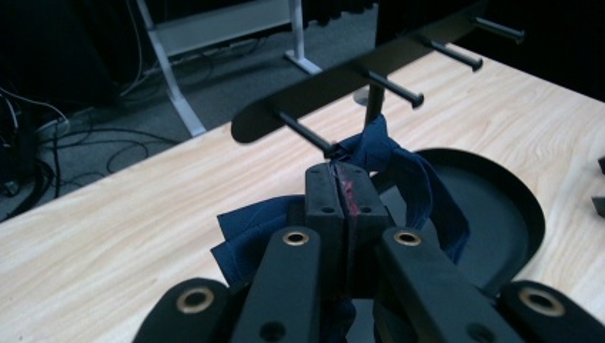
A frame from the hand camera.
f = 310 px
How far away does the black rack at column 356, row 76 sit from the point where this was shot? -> 18.3 cm.
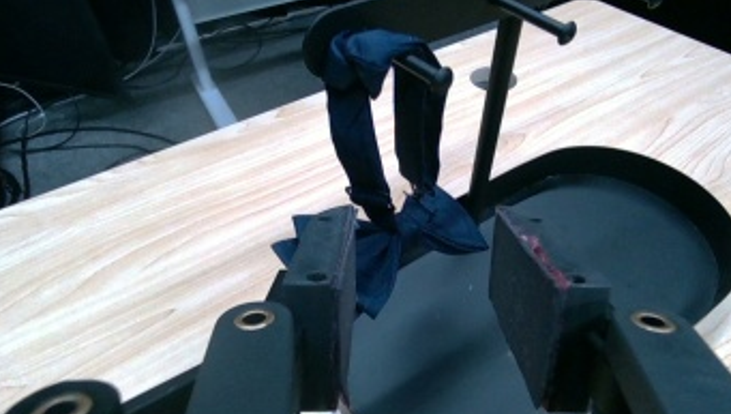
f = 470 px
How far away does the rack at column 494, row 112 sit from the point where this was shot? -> 26.3 cm.
